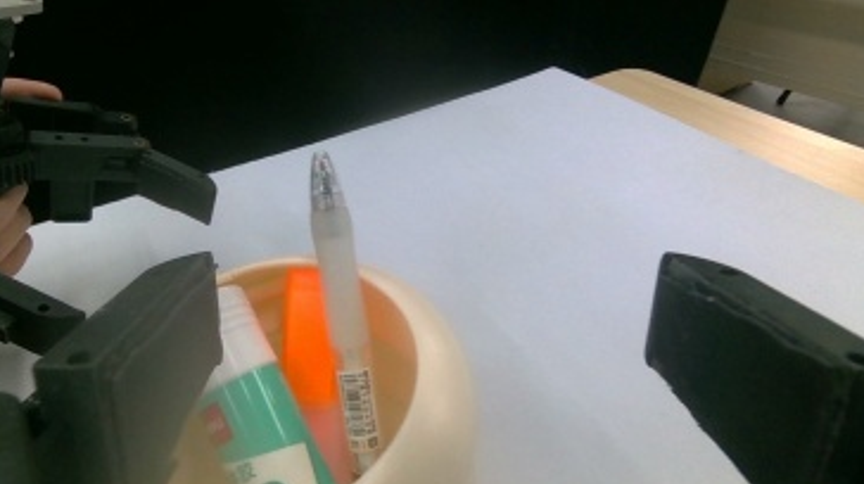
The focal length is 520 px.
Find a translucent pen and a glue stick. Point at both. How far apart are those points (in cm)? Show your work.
Translucent pen: at (328, 209), depth ~ 14.3 cm
Glue stick: at (248, 411), depth ~ 13.4 cm
Offset across the image ~ 5.7 cm
Depth offset = 14.3 - 13.4 = 0.9 cm
Distance = sqrt(offset across the image**2 + depth offset**2) = sqrt(5.7**2 + 0.9**2) = 5.8 cm
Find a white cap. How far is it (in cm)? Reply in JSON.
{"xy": [248, 354], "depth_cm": 14.3}
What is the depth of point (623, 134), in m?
0.38
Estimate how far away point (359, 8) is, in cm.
74.9
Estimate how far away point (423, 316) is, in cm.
13.8
